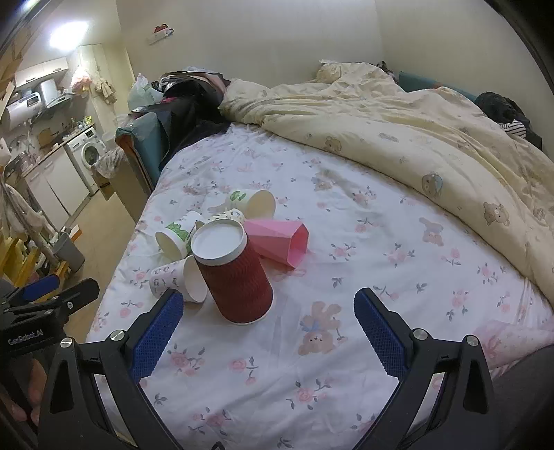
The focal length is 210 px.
Measure how far the surface at x=400, y=96 and the surface at x=303, y=196 are from each other. Answer in cm. Answer: 78.2 cm
Give a pixel on a bunched cream quilt, and its distance along the optical axis in cm. Write null for anything that's not in the picture. Answer: x=398, y=128, 49.3 cm
